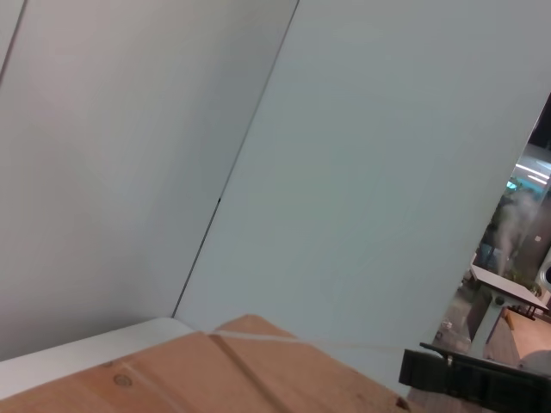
Query: Range to point (179, 143) (centimeters)?
Result: 74.9 centimeters
Query: Work out whether point (73, 231) or point (367, 292) is the more distant one.
Result: point (367, 292)
Query: What is the depth value of point (120, 213) (centimeters)?
Result: 71.8 centimeters
Query: what depth is point (436, 300) at
Measure in centimeters.
Result: 73.2 centimeters
Query: Along the viewing direction, how far away is point (241, 163) (centimeters)?
Result: 86.4 centimeters
Query: Estimate the camera's range to point (202, 157). Measure in centimeters.
Result: 80.1 centimeters
